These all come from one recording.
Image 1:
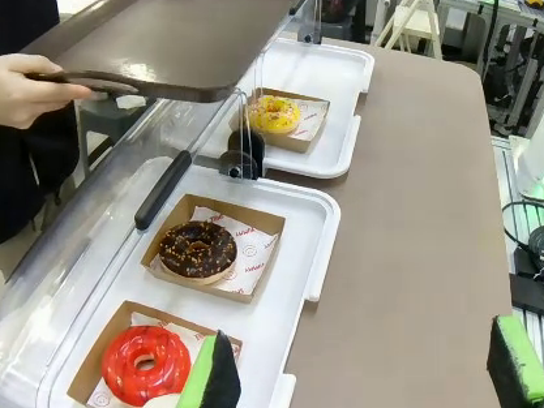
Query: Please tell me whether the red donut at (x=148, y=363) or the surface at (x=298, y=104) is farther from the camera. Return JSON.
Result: {"result": "surface at (x=298, y=104)"}
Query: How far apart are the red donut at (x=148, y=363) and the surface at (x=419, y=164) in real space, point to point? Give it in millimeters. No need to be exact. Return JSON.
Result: {"result_mm": 522}
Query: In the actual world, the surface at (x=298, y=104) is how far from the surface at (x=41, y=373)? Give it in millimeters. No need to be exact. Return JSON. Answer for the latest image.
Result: {"result_mm": 634}
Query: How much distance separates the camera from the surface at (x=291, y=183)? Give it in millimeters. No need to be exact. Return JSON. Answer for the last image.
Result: {"result_mm": 698}
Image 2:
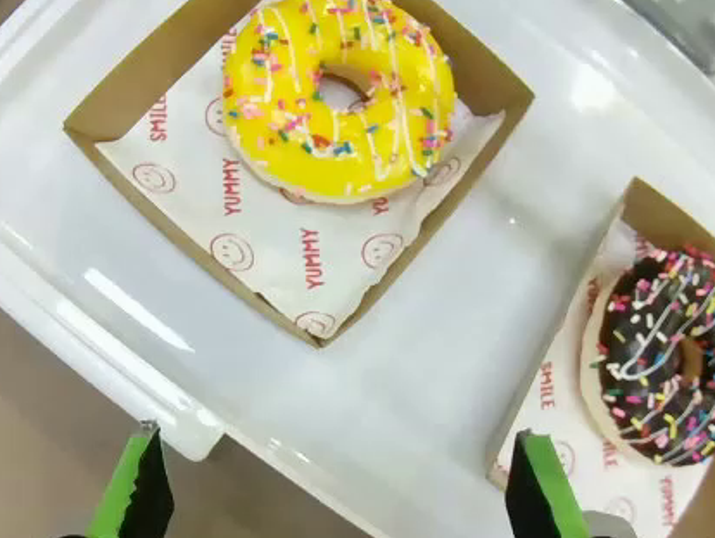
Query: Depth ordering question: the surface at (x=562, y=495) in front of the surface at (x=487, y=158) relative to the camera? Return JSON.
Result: {"result": true}
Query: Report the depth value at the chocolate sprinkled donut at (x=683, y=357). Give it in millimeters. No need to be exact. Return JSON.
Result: {"result_mm": 251}
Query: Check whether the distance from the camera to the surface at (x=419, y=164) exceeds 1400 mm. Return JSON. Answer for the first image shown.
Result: {"result": false}
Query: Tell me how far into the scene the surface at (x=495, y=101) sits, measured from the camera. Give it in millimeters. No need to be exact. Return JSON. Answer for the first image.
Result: {"result_mm": 2499}
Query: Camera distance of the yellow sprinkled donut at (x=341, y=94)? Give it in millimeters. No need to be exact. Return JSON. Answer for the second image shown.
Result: {"result_mm": 252}
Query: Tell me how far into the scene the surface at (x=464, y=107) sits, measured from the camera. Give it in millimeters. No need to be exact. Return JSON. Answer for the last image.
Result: {"result_mm": 269}
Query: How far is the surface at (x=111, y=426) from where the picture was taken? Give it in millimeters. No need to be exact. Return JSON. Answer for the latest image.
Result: {"result_mm": 233}
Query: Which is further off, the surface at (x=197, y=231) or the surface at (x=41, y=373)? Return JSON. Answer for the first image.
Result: {"result": "surface at (x=197, y=231)"}
